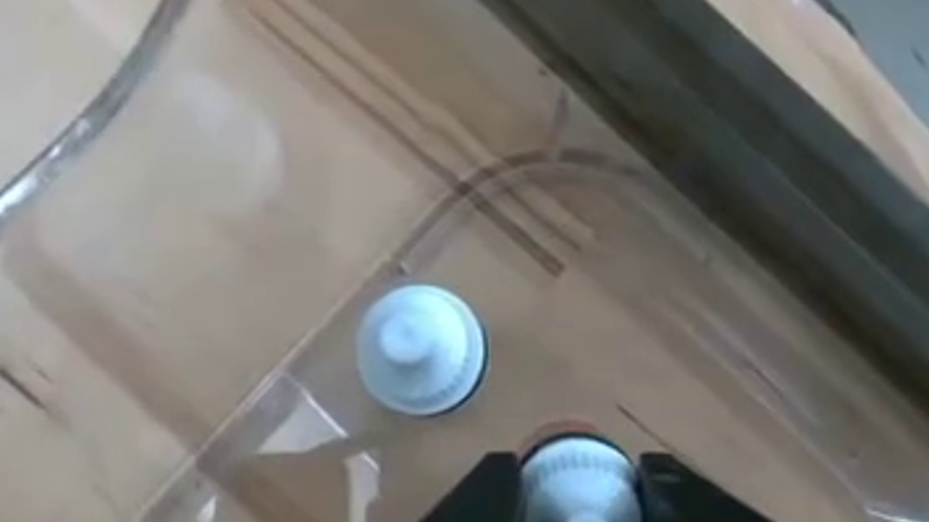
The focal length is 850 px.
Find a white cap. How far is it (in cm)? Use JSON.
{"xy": [423, 334], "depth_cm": 10.3}
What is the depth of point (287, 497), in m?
0.148
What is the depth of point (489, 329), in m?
0.150
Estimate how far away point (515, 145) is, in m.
0.152
